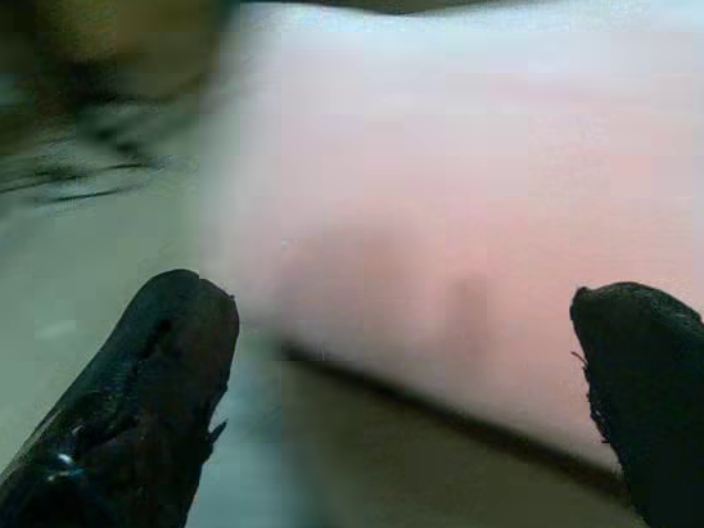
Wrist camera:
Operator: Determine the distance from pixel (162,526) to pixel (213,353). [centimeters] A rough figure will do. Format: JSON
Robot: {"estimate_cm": 3}
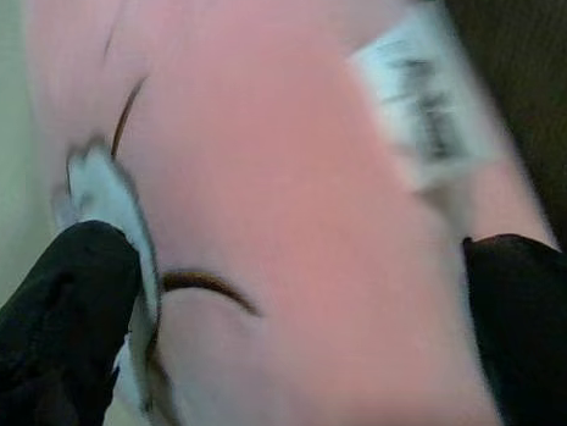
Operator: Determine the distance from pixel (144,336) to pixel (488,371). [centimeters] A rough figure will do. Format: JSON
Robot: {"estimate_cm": 7}
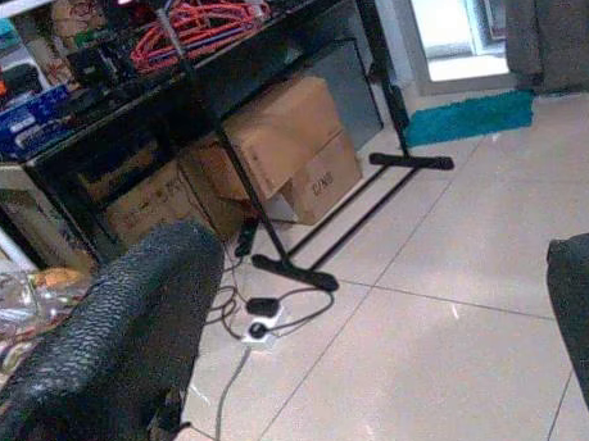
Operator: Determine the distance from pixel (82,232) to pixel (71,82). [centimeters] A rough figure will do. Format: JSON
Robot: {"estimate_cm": 66}
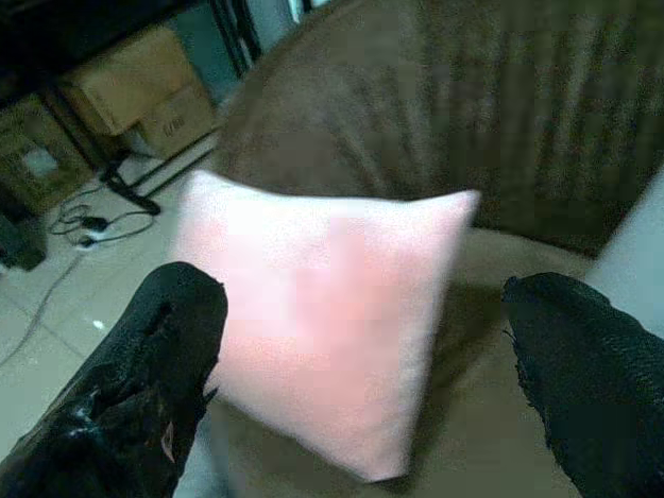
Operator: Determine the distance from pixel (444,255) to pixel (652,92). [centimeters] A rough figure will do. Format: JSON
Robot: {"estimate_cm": 30}
